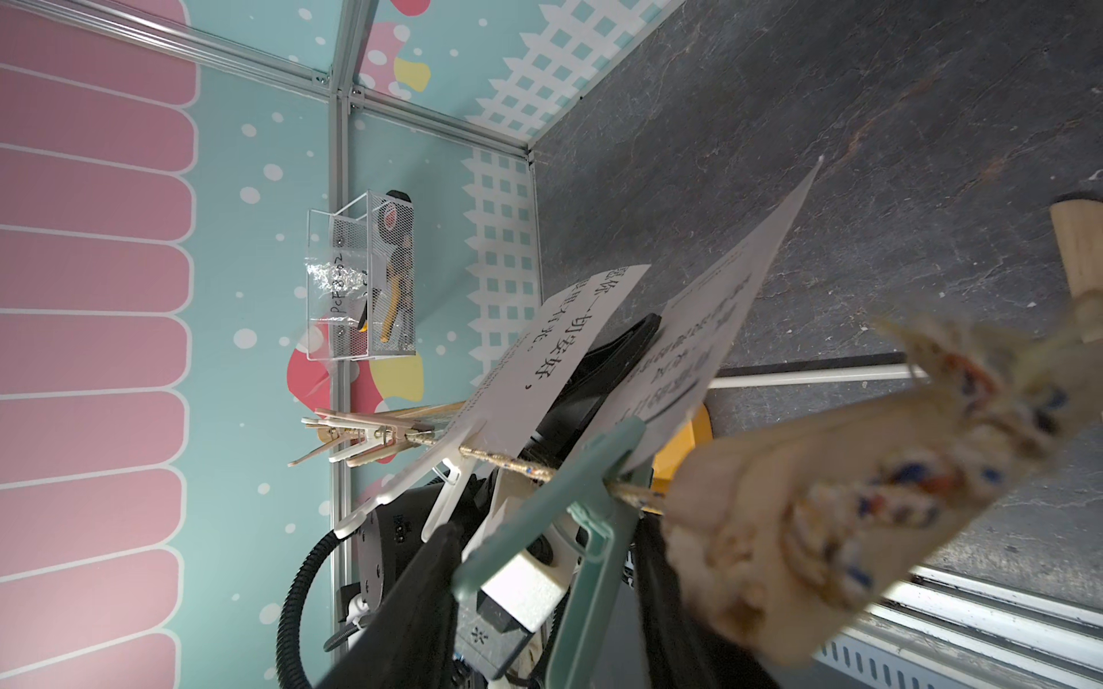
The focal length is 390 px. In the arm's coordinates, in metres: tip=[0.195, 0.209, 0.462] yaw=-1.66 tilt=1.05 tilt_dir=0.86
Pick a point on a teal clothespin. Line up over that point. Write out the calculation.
Teal clothespin: at (576, 491)
Spot straight below the gripper: (952, 416)
Offset right in the picture: about 0.009 m, after correcting for the viewing angle (in raw pixels, the point is left of the landing spot)
Offset up in the picture: about 0.016 m, after correcting for the viewing angle (in raw pixels, the point is below the landing spot)
Picture right, in the arm's axes = (cos(yaw), sin(yaw)) = (cos(-1.66), sin(-1.66)) = (-0.089, -0.996)
Picture up, in the arm's axes = (-sin(yaw), cos(yaw)) = (0.996, -0.089)
Move = offset right * picture right + offset up * picture up = 0.009 * (-0.089, -0.996) + 0.016 * (0.996, -0.089) = (0.015, -0.010) m
Target = tip + move = (0.195, 0.209) + (0.015, -0.010) = (0.210, 0.199) m
Distance to move = sqrt(0.015^2 + (-0.010)^2) = 0.018 m
Lined up to begin with (within 0.02 m)? 0.018 < 0.02, so yes
